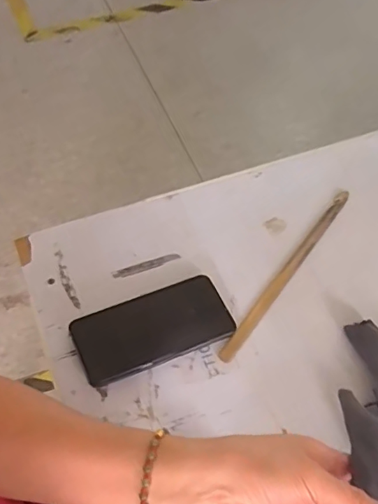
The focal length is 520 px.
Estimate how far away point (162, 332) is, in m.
0.543
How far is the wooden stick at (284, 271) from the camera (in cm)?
58.1
